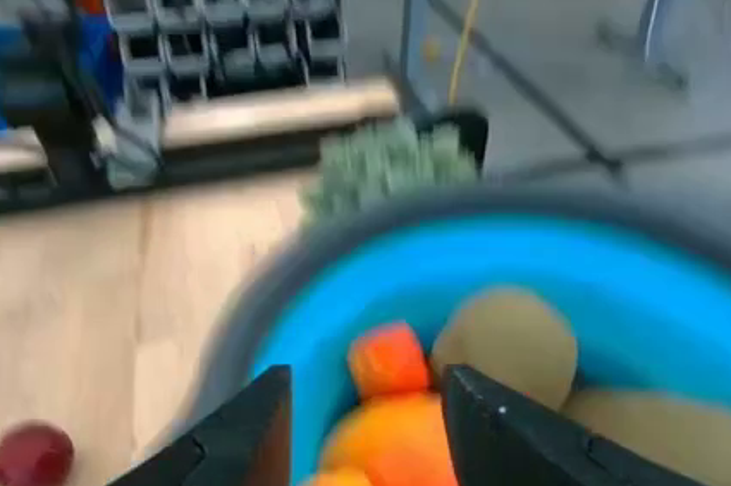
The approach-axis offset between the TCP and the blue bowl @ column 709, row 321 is 8.1 centimetres.
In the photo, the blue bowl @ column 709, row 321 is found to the right of the gripper.
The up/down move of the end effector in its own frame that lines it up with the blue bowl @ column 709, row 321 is 2.2 centimetres down.
